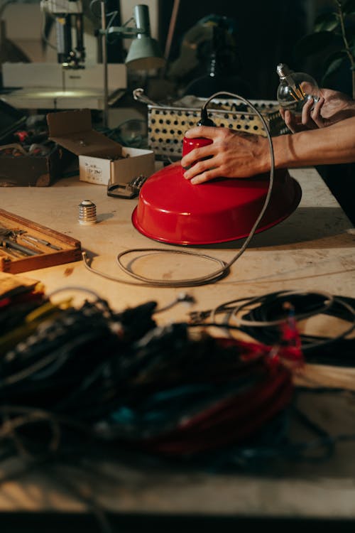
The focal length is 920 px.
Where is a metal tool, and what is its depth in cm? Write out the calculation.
Pixel: (40, 241)
Opposite edges: (22, 236), (62, 249)
Span in pixels = √((62 - 22)² + (249 - 236)²) = 42 px
Actual span ≈ 8.1 cm
Depth = focal length · actual span / span in pixels = 920 · 8.1 / 42 = 177.4 cm
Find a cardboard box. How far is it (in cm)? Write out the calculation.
Pixel: (98, 151)
Opposite edges: (47, 118), (148, 176)
Span in pixels = √((148 - 47)² + (176 - 118)²) = 116 px
Actual span ≈ 29.0 cm
Depth = focal length · actual span / span in pixels = 920 · 29.0 / 116 = 230.0 cm
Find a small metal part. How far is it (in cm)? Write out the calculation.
Pixel: (126, 188)
Opposite edges: (107, 194), (145, 180)
Span in pixels = √((145 - 107)² + (194 - 180)²) = 40 px
Actual span ≈ 9.4 cm
Depth = focal length · actual span / span in pixels = 920 · 9.4 / 40 = 216.2 cm
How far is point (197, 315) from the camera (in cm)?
149.8
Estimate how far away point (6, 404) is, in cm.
121.5
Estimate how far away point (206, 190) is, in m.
1.788
